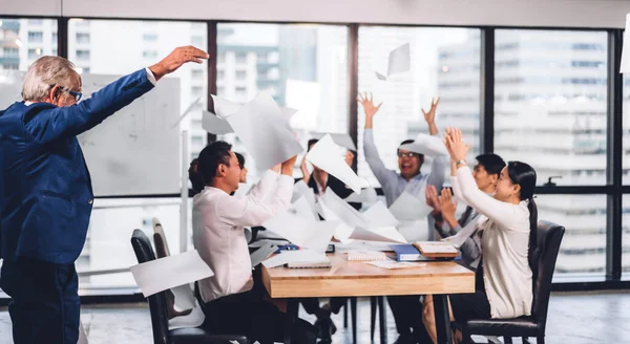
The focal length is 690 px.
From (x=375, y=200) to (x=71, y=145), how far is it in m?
2.88

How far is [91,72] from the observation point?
5.15 metres

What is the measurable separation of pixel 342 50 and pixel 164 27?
4.63 ft

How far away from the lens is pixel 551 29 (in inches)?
224

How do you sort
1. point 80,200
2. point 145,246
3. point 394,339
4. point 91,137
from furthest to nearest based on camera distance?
1. point 91,137
2. point 394,339
3. point 145,246
4. point 80,200

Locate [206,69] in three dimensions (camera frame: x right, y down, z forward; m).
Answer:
(-0.85, -0.80, 5.36)

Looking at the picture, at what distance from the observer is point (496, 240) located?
3.01m

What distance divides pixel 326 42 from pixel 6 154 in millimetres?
3867

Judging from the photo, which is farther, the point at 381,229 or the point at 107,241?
the point at 107,241

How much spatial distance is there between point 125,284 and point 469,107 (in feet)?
10.3

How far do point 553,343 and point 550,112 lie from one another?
2.27 meters

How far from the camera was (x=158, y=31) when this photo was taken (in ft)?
17.4

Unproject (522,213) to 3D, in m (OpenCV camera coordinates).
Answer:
(0.89, 0.18, 2.96)

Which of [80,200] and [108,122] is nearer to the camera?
[80,200]

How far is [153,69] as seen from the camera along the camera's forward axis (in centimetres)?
181

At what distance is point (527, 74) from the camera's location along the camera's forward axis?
570 cm

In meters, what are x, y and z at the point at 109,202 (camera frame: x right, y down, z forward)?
(-1.58, 0.24, 5.28)

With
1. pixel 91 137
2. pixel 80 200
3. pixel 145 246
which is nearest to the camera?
pixel 80 200

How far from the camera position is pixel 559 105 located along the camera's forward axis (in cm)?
571

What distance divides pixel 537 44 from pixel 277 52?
2.15 metres

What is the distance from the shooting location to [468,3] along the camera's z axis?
5516 millimetres

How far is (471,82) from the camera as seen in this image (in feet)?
18.7
